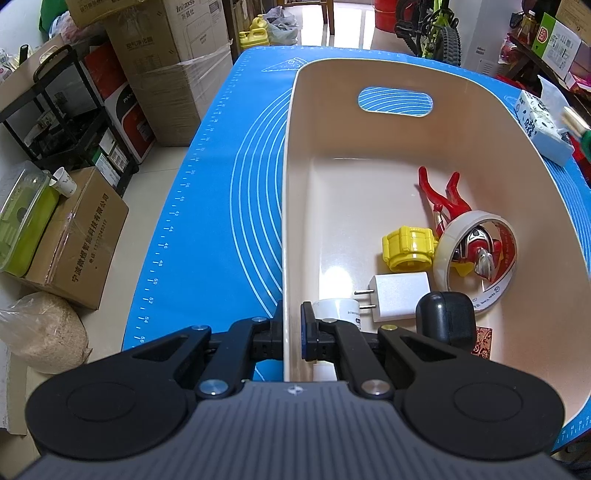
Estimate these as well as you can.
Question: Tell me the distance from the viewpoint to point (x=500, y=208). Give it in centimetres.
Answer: I'd say 20.5 cm.

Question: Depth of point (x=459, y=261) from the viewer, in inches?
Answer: Point (x=459, y=261) sits about 7.1 in away.

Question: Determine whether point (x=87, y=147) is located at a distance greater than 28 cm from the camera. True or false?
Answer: True.

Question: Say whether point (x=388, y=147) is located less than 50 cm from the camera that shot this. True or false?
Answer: True.

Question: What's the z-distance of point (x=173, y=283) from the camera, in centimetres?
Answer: Depth: 23.6 cm.

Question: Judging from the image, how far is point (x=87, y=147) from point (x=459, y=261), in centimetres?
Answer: Looks like 98.2 cm.

